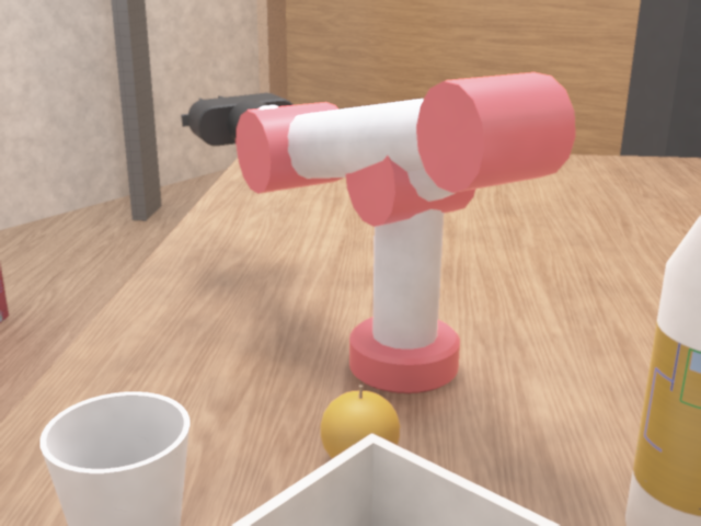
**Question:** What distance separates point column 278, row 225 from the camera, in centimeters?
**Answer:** 113.2 cm

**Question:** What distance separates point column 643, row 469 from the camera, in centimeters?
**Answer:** 51.6 cm

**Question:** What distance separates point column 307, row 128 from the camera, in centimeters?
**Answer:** 70.6 cm

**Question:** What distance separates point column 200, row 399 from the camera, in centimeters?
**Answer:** 69.4 cm

